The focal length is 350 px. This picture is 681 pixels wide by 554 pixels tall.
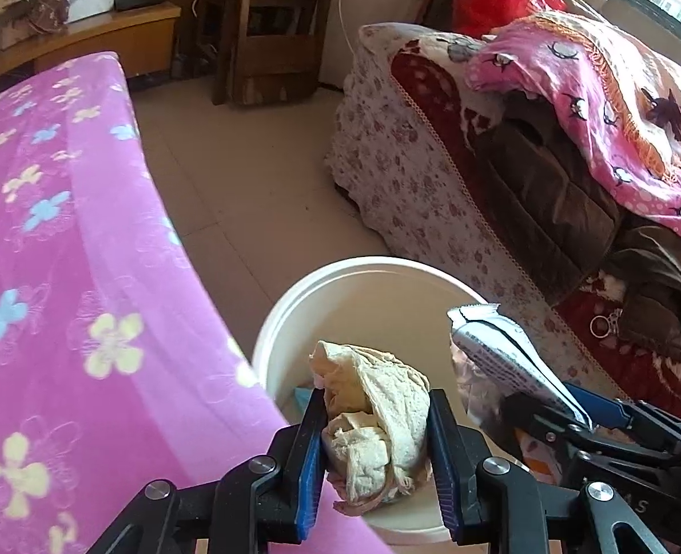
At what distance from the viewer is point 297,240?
0.846 metres

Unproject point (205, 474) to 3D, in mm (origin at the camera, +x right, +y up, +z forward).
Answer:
(-62, -84, 129)

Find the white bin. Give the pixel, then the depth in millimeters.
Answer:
(293,315), 305 millimeters

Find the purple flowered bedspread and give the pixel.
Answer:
(41, 263)

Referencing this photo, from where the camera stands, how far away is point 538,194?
1.443ft

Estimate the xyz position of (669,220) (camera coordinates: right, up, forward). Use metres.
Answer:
(0.504, 0.110, 0.366)

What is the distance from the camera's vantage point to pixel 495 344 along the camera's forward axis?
0.172 metres

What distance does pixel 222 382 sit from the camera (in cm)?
15.9

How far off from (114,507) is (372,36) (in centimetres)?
82.6

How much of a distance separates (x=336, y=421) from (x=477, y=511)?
44 millimetres

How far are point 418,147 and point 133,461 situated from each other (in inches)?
26.18

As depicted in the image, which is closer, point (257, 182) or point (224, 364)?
point (224, 364)

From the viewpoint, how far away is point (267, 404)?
160 mm

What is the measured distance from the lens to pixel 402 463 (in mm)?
83

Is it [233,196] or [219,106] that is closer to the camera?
[233,196]

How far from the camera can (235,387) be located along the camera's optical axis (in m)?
0.160

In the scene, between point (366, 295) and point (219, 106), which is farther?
point (219, 106)

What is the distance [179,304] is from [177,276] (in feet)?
0.065

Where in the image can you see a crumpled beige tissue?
(370, 429)

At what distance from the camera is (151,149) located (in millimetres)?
965
